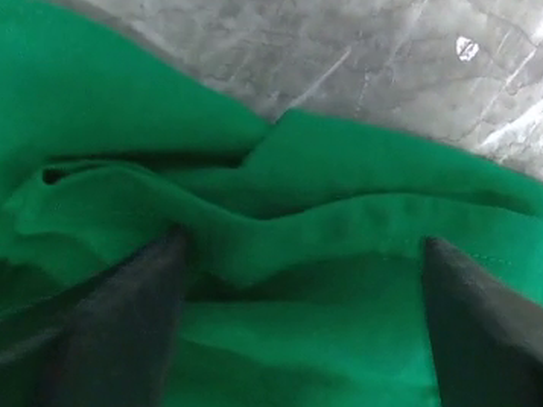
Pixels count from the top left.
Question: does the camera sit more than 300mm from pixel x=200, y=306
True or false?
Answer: False.

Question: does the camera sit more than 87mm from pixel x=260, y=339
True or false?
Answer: True.

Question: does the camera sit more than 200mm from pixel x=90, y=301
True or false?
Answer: False.

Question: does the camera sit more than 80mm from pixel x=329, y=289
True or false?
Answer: True.

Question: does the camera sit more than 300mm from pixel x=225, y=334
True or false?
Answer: False.

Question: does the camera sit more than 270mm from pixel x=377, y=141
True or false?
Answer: False.

